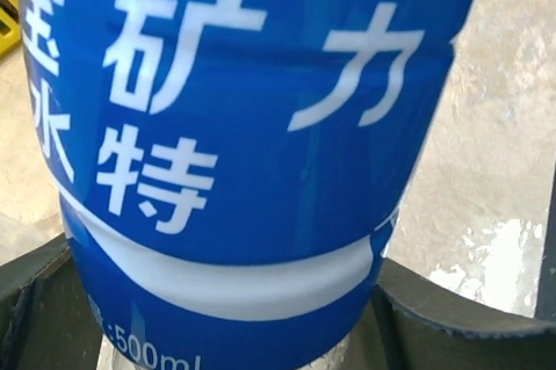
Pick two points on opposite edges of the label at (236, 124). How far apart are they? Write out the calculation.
True span ≈ 5.5 cm
Edges: (35, 124), (427, 124)
Apparent span = 427 - 35 = 392 px
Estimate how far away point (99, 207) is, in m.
0.063
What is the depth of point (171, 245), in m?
0.061
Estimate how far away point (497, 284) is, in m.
0.217
